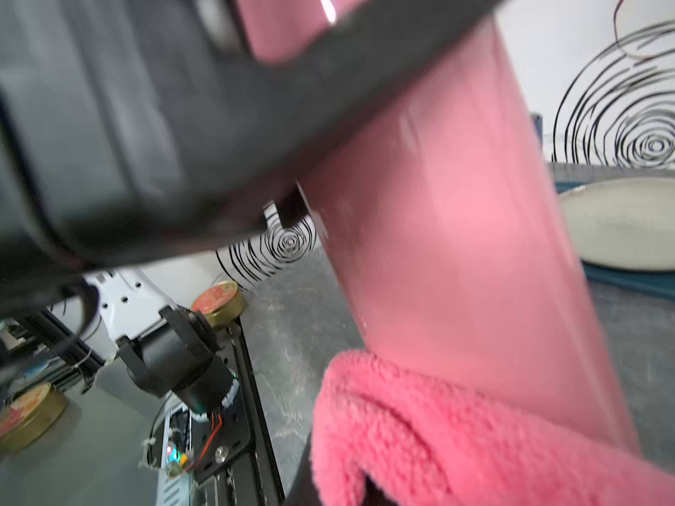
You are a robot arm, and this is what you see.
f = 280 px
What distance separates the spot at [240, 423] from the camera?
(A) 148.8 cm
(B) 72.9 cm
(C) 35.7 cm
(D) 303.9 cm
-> (C) 35.7 cm
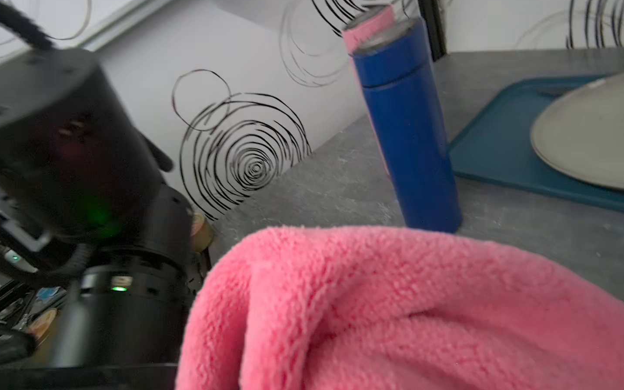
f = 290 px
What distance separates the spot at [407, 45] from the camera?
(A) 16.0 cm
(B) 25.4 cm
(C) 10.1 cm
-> (B) 25.4 cm
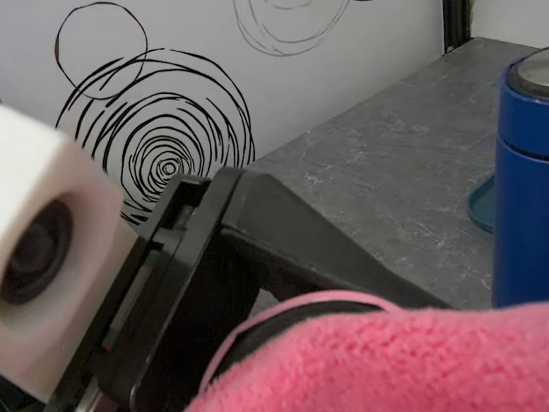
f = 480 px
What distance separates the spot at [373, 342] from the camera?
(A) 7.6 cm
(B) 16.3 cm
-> (A) 7.6 cm
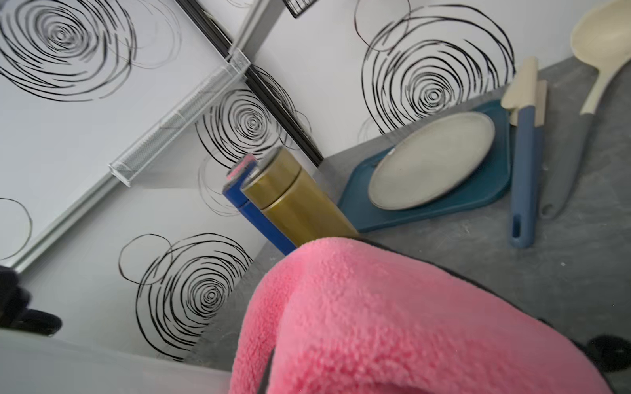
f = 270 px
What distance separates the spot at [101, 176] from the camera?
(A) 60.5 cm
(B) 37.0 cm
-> (A) 60.5 cm
